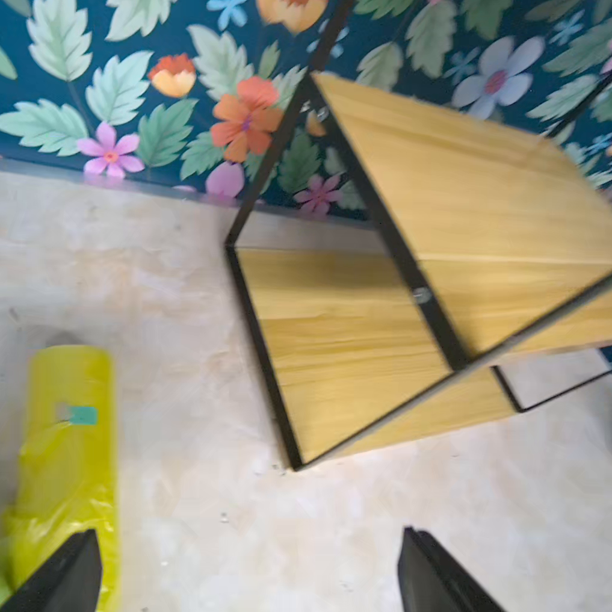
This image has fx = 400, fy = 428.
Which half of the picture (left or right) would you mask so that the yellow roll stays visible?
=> right
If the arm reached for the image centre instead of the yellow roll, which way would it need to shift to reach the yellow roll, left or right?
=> left
